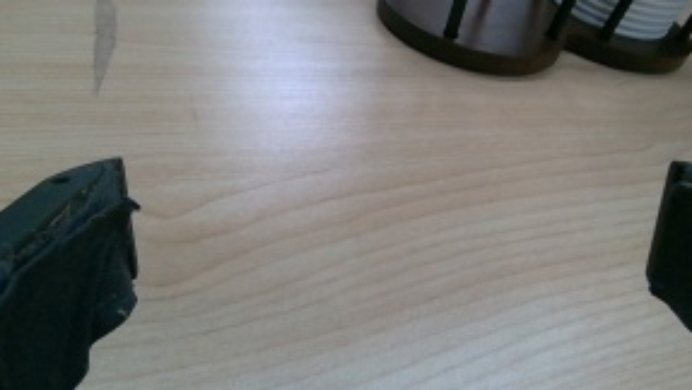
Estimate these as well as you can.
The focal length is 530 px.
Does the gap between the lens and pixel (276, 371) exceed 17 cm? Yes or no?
No.

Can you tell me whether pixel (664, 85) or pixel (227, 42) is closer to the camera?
Closer: pixel (227, 42)

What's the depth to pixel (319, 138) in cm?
20.5 cm from the camera.

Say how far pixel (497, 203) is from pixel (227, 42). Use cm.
Roughly 14.2 cm.

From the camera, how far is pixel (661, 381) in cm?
Maybe 15.6 cm.

